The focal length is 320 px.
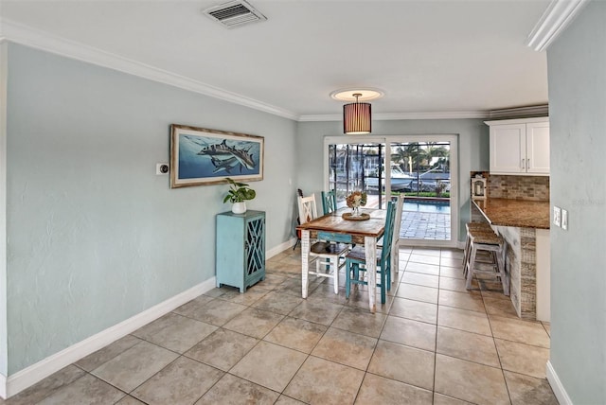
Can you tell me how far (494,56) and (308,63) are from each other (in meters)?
1.50

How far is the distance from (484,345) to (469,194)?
3.20 m

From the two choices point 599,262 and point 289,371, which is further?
point 289,371

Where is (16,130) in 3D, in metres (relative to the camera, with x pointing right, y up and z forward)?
(-1.80, 0.45, 2.00)

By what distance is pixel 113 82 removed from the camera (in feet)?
8.40

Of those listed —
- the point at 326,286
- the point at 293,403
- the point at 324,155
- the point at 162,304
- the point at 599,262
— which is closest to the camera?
the point at 599,262

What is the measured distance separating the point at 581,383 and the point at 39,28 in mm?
3738

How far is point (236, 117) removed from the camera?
4016 mm

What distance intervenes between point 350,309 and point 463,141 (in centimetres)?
354

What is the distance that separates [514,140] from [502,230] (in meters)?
1.55

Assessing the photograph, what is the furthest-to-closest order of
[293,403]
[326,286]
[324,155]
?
1. [324,155]
2. [326,286]
3. [293,403]

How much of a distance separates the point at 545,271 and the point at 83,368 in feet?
12.5

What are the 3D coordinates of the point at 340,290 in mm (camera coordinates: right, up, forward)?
(423, -1001, 3605)

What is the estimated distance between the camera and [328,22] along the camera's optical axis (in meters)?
1.95

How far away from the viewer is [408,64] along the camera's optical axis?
276cm

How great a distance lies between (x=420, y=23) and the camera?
1964mm

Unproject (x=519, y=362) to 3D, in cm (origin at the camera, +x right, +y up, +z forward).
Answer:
(156, -115, 229)

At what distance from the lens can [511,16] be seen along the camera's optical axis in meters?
1.90

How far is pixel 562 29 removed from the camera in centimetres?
181

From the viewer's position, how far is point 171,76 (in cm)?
301

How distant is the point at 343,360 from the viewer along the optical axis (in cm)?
233

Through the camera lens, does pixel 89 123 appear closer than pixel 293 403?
No
